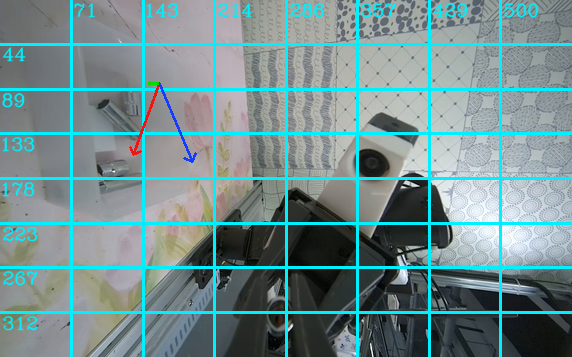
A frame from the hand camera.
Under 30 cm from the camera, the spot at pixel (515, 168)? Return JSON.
{"result": false}
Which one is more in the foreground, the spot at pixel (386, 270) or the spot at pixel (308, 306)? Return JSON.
{"result": "spot at pixel (308, 306)"}
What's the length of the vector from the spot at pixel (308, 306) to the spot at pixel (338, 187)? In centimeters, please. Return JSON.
{"result_cm": 10.6}
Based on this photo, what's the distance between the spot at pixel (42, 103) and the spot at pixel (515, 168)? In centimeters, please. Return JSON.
{"result_cm": 92.6}
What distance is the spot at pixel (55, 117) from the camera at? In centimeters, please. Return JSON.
{"result_cm": 15.6}
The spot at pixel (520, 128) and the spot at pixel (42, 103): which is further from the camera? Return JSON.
{"result": "spot at pixel (520, 128)"}
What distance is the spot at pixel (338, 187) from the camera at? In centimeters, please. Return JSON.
{"result_cm": 17.0}
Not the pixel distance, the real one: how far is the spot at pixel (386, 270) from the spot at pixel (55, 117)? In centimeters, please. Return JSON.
{"result_cm": 28.0}
